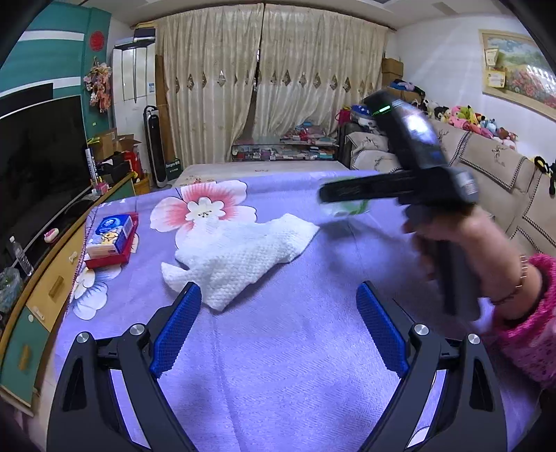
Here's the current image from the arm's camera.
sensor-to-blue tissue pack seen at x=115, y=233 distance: 225 millimetres
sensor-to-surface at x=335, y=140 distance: 2470 millimetres
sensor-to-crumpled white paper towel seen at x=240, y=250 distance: 206 millimetres
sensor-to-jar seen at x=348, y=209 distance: 261 millimetres
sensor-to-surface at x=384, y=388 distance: 116 millimetres
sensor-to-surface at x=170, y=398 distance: 106 millimetres
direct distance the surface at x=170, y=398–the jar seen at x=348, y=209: 276 millimetres
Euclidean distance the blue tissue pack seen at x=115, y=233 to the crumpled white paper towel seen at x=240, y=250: 180 millimetres
